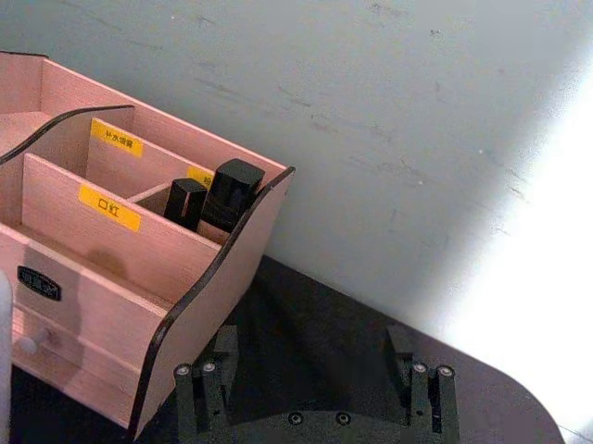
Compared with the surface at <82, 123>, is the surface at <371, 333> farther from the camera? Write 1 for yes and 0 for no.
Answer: 1
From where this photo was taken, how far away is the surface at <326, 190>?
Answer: 16.2 inches.
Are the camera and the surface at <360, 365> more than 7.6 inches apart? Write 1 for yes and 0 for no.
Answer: 1
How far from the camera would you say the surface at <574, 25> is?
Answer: 12.1 inches.
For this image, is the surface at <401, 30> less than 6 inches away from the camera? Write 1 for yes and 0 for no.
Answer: 0
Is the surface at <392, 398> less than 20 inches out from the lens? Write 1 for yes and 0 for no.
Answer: 1
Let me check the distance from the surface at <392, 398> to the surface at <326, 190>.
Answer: 8.6 inches.
